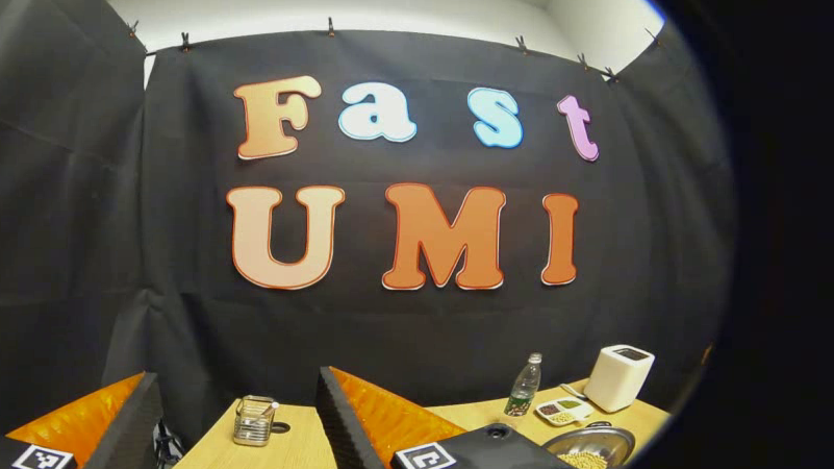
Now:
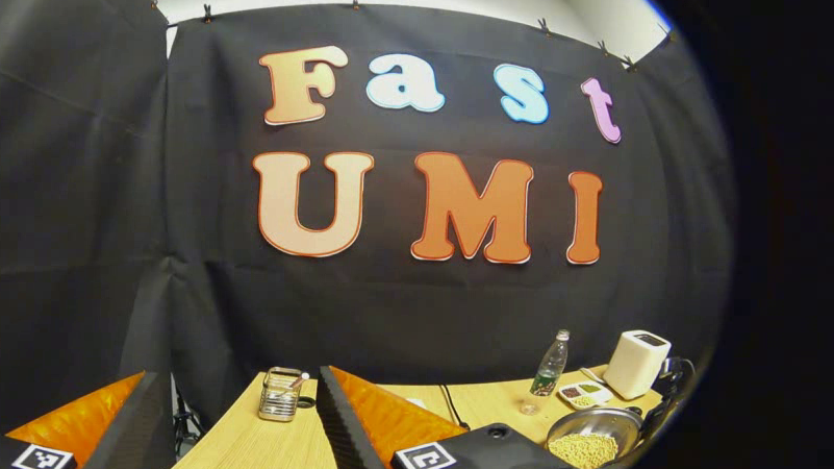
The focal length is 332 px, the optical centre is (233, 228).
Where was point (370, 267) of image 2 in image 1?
[342, 298]
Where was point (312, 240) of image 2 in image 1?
[285, 273]
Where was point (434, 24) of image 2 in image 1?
[409, 49]
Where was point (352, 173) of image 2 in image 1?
[323, 207]
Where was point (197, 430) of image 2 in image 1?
[178, 452]
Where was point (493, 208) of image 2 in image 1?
[464, 237]
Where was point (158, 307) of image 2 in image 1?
[135, 338]
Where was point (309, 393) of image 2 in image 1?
[283, 417]
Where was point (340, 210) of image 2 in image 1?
[312, 243]
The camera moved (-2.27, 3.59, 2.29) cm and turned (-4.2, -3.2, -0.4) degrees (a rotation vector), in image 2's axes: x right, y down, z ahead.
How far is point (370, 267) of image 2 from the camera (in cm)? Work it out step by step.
In image 1: (342, 298)
Lens distortion: too large to triangulate
Depth ~ 82.2 cm
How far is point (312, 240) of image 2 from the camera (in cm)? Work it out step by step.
In image 1: (285, 273)
Lens distortion: small
With the camera's turn undone = (285, 273) rotated by (4.2, 3.2, 0.4) degrees = (304, 249)
Shift in y = 249 - 240 = 9 px, too small to triangulate
Depth ~ 88.4 cm
